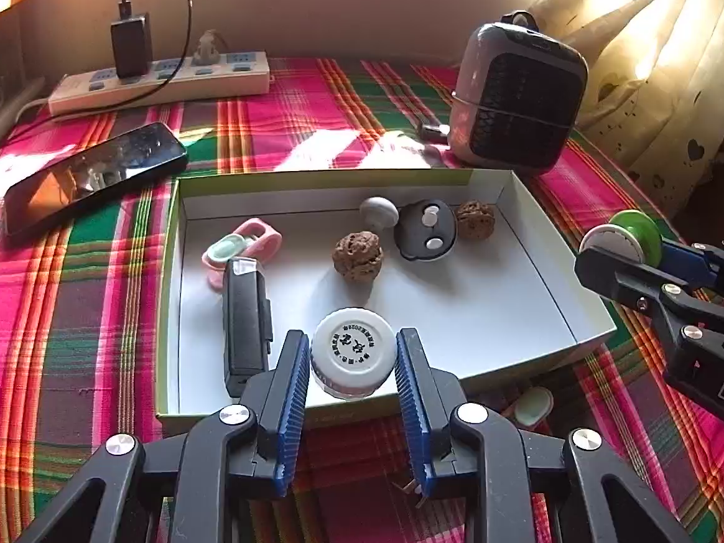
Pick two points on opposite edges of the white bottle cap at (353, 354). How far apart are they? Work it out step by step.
Physical span ≈ 2.8 cm
Opposite edges: (353, 308), (353, 398)
Span in pixels = 398 - 308 = 90 px
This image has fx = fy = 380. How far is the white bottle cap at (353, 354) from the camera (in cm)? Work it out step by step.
Depth = focal length · physical span / span in pixels = 380 · 2.8 / 90 = 11.8 cm
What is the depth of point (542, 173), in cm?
33.2
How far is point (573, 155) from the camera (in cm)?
40.8
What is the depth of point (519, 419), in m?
0.153
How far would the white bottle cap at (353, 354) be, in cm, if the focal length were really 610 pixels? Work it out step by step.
Depth = focal length · physical span / span in pixels = 610 · 2.8 / 90 = 19.0 cm
